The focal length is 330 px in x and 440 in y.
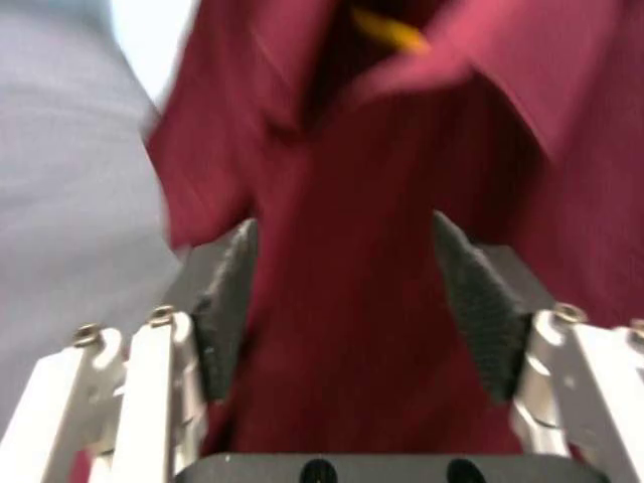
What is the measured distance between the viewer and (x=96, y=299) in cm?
58.5

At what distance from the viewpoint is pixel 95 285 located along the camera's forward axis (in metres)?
0.60

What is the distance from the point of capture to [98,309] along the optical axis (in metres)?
0.58

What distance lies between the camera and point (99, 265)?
62.3 cm
